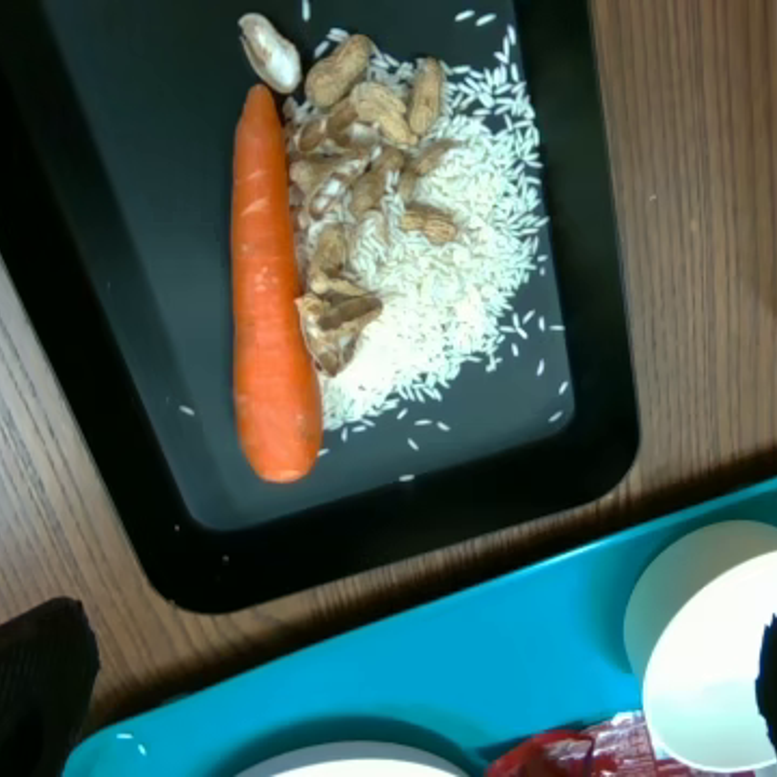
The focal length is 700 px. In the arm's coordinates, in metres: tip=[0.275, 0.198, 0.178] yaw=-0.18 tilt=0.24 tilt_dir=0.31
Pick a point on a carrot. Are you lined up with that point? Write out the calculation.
Carrot: at (277, 380)
Going straight down, the gripper lands at: (328, 336)
Gap right in the image ~ -0.019 m
Gap up in the image ~ -0.015 m
Image right, in the arm's axes = (cos(yaw), sin(yaw)) = (cos(-0.18), sin(-0.18)) = (0.984, -0.179)
Image up, in the arm's axes = (-sin(yaw), cos(yaw)) = (0.179, 0.984)
Move = gap right * image right + gap up * image up = -0.019 * (0.984, -0.179) + (-0.015) * (0.179, 0.984) = (-0.021, -0.011) m
Goal = tip + move = (0.275, 0.198) + (-0.021, -0.011) = (0.254, 0.187) m
Length of the move = sqrt((-0.021)**2 + (-0.011)**2) = 0.024 m
Lined up (within 0.02 m)? 0.024 >= 0.02, so no
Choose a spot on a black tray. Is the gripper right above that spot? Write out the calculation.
Black tray: at (85, 89)
Going straight down, the gripper lands at: (328, 336)
Gap right in the image ~ -0.073 m
Gap up in the image ~ 0.079 m
Image right, in the arm's axes = (cos(yaw), sin(yaw)) = (cos(-0.18), sin(-0.18)) = (0.984, -0.179)
Image up, in the arm's axes = (-sin(yaw), cos(yaw)) = (0.179, 0.984)
Move = gap right * image right + gap up * image up = -0.073 * (0.984, -0.179) + 0.079 * (0.179, 0.984) = (-0.058, 0.091) m
Goal = tip + move = (0.275, 0.198) + (-0.058, 0.091) = (0.217, 0.289) m
Length of the move = sqrt((-0.058)**2 + 0.091**2) = 0.108 m
Lined up (within 0.02 m)? 0.108 >= 0.02, so no
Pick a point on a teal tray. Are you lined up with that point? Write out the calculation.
Teal tray: at (486, 668)
Going straight down, the gripper lands at: (328, 336)
Gap right in the image ~ 0.071 m
Gap up in the image ~ -0.177 m
Image right, in the arm's axes = (cos(yaw), sin(yaw)) = (cos(-0.18), sin(-0.18)) = (0.984, -0.179)
Image up, in the arm's axes = (-sin(yaw), cos(yaw)) = (0.179, 0.984)
Move = gap right * image right + gap up * image up = 0.071 * (0.984, -0.179) + (-0.177) * (0.179, 0.984) = (0.038, -0.187) m
Goal = tip + move = (0.275, 0.198) + (0.038, -0.187) = (0.313, 0.011) m
Length of the move = sqrt(0.038**2 + (-0.187)**2) = 0.191 m
Lined up (within 0.02 m)? 0.191 >= 0.02, so no
